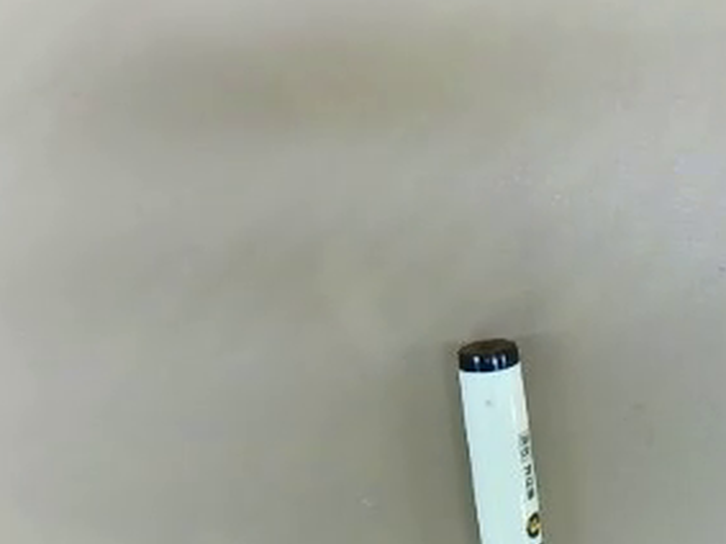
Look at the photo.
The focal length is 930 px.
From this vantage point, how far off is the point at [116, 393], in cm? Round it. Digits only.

15

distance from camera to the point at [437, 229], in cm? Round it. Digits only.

14

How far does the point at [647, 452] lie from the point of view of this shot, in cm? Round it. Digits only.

15

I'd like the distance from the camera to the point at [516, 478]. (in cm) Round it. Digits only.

14

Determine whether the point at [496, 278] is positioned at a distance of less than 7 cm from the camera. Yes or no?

No

